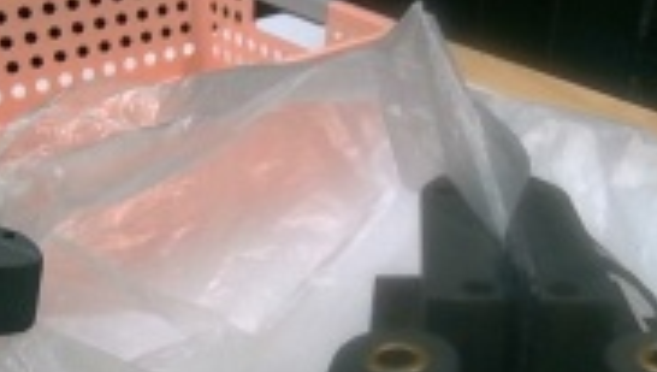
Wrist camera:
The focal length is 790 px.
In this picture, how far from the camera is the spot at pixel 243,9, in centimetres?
54.5 cm
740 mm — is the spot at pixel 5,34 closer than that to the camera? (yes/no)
yes
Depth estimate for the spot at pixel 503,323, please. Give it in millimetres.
79 mm
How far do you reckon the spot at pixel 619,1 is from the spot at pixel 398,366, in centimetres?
179.1 cm
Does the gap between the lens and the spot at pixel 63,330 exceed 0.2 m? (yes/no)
yes
